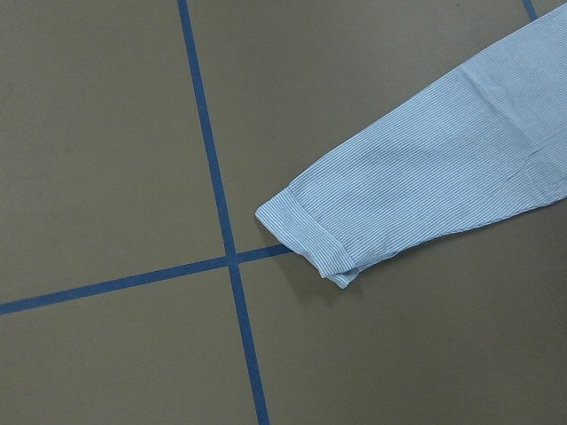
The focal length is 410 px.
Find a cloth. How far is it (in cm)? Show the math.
Location: (469, 155)
Endpoints: (406, 102), (481, 226)
Size in the image = √((481 - 406)² + (226 - 102)²) = 145 px
Physical size ≈ 15.2 cm
Distance from the camera = focal length · physical size / size in the image = 410 · 15.2 / 145 = 43.0 cm
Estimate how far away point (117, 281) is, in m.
0.389
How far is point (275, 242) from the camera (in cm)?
40.6
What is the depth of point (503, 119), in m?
0.451
